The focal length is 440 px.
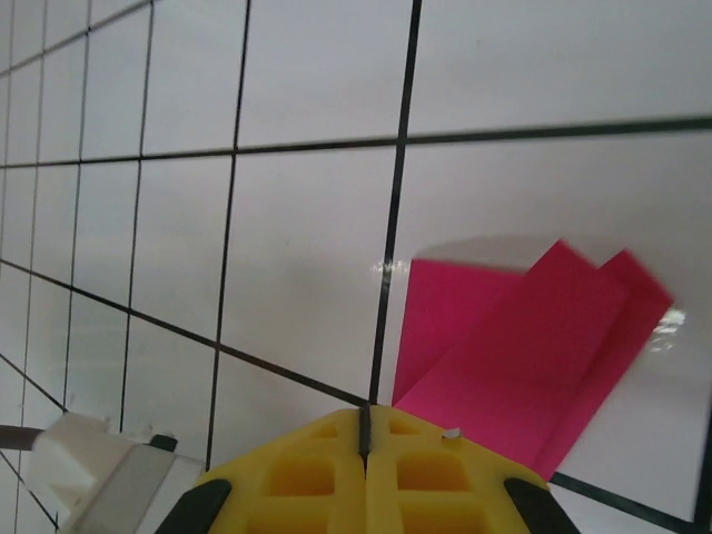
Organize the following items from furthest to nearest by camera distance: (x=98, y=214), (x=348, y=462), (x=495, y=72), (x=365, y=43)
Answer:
(x=98, y=214)
(x=365, y=43)
(x=495, y=72)
(x=348, y=462)

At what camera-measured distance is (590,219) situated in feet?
0.401

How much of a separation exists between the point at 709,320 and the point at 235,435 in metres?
0.197

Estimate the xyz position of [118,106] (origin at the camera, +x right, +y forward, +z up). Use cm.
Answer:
(-16.4, 30.2, 11.5)

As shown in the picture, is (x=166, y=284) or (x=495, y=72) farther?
(x=166, y=284)

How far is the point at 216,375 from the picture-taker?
0.228 meters

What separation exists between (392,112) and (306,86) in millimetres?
49

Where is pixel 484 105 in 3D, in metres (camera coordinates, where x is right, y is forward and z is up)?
(0.042, 0.141, 0.054)

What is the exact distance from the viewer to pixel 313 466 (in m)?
0.070

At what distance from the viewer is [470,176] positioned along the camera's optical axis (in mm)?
144

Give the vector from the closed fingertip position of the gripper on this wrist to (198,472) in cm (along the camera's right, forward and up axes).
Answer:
(-5.0, 4.0, -2.7)

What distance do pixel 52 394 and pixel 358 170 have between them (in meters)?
0.359

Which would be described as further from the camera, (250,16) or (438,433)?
(250,16)

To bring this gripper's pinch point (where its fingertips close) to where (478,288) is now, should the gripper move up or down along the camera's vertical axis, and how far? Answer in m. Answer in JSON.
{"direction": "up", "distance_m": 0.029}

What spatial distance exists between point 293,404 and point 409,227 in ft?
0.311

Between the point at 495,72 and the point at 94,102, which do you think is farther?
the point at 94,102

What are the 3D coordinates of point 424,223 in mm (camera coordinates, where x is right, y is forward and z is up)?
(24, 154, 17)

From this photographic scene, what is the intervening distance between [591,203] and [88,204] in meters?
0.341

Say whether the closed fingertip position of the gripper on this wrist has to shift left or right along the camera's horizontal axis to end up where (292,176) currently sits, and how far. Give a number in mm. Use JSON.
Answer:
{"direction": "left", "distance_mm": 30}

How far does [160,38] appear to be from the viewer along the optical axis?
268 mm

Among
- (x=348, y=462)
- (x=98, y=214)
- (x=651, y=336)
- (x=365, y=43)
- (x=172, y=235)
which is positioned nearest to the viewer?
(x=348, y=462)

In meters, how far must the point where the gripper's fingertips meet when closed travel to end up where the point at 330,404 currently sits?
0.090

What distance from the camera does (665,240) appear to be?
0.111 m

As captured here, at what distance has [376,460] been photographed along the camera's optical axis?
0.068m

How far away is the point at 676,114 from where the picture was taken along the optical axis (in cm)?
11.0

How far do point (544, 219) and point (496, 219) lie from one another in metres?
0.014

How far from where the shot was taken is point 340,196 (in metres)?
0.178
